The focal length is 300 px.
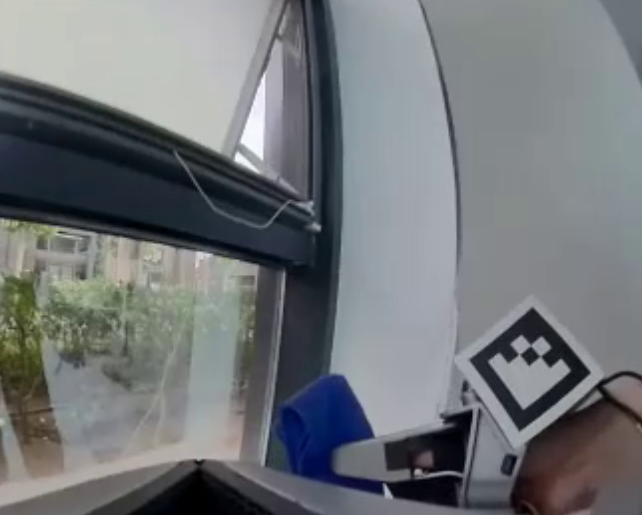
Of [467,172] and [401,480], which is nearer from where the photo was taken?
[401,480]

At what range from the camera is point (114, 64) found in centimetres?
50.7

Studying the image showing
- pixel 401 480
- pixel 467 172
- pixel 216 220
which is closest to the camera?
pixel 401 480

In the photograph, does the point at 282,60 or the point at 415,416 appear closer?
the point at 415,416

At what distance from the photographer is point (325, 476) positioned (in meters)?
0.205

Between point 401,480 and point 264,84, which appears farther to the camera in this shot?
point 264,84

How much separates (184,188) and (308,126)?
0.420m

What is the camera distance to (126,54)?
1.726 feet

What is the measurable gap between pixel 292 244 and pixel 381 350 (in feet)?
0.954

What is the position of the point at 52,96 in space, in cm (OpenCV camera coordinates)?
(-26.7, -19.8, 23.3)

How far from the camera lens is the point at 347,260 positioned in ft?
2.368

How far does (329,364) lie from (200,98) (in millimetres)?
734

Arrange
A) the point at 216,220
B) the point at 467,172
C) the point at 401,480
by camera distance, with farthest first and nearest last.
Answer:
the point at 467,172 > the point at 216,220 > the point at 401,480

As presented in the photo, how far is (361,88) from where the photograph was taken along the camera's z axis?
77.9 centimetres

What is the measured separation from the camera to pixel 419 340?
0.614 m

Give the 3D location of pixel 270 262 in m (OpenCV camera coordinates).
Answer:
(-0.110, 0.009, 0.672)

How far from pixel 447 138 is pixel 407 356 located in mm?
450

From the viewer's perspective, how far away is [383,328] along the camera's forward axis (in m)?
0.652

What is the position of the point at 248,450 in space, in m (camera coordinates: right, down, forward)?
(-0.162, 0.506, 0.679)

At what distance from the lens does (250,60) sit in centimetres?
83.8

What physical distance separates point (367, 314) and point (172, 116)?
2.115 ft

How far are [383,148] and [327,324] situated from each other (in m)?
0.417

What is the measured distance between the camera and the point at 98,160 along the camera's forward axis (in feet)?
0.957
